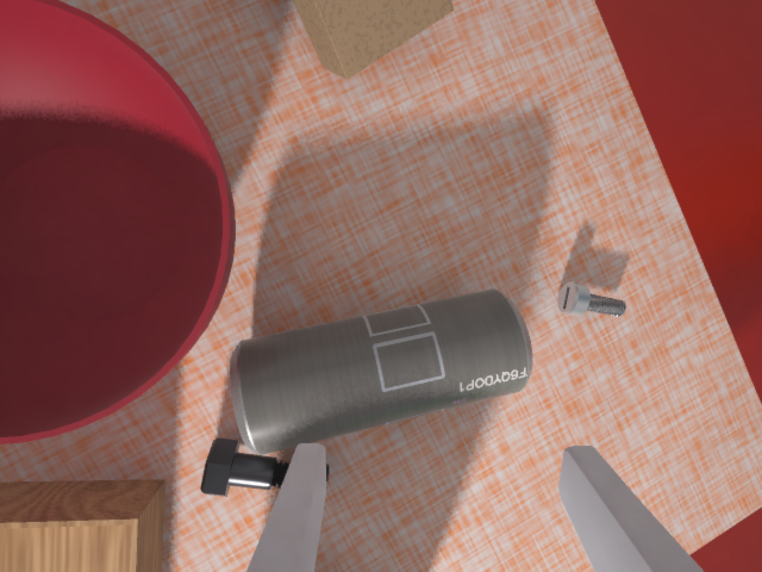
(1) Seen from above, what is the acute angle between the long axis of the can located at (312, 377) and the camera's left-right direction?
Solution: ~11°.
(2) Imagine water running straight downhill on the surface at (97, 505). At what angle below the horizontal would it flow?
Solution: ~90°.
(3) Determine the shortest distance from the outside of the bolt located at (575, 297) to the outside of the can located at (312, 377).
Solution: ~1.6 inches.
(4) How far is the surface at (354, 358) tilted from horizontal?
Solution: ~28°.
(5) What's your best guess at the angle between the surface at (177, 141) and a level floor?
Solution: ~53°.
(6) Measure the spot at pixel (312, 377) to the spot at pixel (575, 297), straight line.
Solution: ~5.8 inches.
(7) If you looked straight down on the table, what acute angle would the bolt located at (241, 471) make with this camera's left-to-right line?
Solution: ~11°.
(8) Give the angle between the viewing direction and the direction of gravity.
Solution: ~9°.
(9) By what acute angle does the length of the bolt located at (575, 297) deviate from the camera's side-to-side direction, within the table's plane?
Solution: ~11°.
